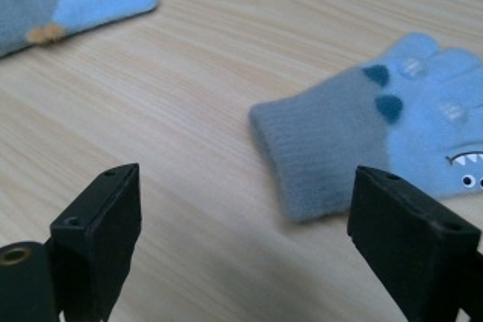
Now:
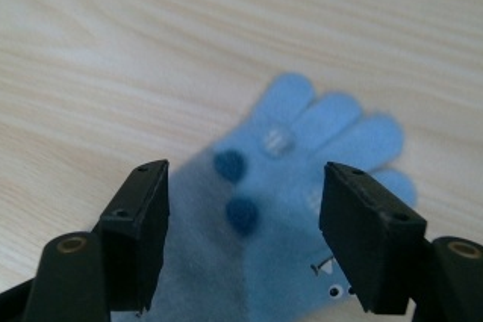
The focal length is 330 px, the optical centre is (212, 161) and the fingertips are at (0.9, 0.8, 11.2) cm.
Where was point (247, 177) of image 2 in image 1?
[390, 86]
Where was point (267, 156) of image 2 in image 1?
[405, 76]
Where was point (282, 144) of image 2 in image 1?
[419, 68]
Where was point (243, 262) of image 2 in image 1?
[387, 144]
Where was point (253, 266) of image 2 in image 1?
[396, 148]
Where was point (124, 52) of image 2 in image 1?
[281, 10]
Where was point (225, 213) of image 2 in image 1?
[374, 105]
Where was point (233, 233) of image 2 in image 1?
[381, 120]
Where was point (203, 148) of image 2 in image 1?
[351, 67]
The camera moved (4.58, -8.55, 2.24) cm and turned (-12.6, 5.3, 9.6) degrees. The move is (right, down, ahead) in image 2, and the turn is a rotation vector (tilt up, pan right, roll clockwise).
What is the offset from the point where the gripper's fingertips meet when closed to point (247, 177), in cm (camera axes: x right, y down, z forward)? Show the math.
Same point in image 1: (390, 86)
Lens distortion: small
Corrected for the turn = (390, 86) rotated by (12.6, -5.3, -9.6) degrees = (344, -19)
Shift in y = -19 − 177 = -196 px
Pixels from centre = -19 − 161 = -180 px
Depth = (focal length × move down − pixels from centre × move ahead) ÷ shift = (330 × (-8.55) − (-180) × 2.24) ÷ (-196) = (-2821.5 − (-403.2)) ÷ (-196) = -2418.3 ÷ (-196) = 12.3 cm
Right of the camera = (x − centre x) × depth ÷ focal length = (247 − 212) × 12.3 ÷ 330 = 1.3 cm
Down from the camera = (y − centre y) × depth ÷ focal length = (177 − 161) × 12.3 ÷ 330 = 0.6 cm
From the fingertips = (right, down, depth) − fingertips = (1.3, 0.6, 12.3) − (0.9, 0.8, 11.2) = (0.4, -0.2, 1.1) cm
Between the fingers? maybe
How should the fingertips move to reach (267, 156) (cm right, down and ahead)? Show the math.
Same point in image 1: (405, 76)
Lens distortion: small
Corrected for the turn = (405, 76) rotated by (12.6, -5.3, -9.6) degrees = (359, -32)
Shift in y = -32 − 156 = -188 px
Pixels from centre = -32 − 161 = -193 px
Depth = (focal length × move down − pixels from centre × move ahead) ÷ shift = (330 × (-8.55) − (-193) × 2.24) ÷ (-188) = (-2821.5 − (-432.32)) ÷ (-188) = -2389.18 ÷ (-188) = 12.7 cm
Right of the camera = (x − centre x) × depth ÷ focal length = (267 − 212) × 12.7 ÷ 330 = 2.1 cm
Down from the camera = (y − centre y) × depth ÷ focal length = (156 − 161) × 12.7 ÷ 330 = -0.2 cm
From the fingertips = (right, down, depth) − fingertips = (2.1, -0.2, 12.7) − (0.9, 0.8, 11.2) = (1.2, -1.0, 1.5) cm
Between the fingers? no
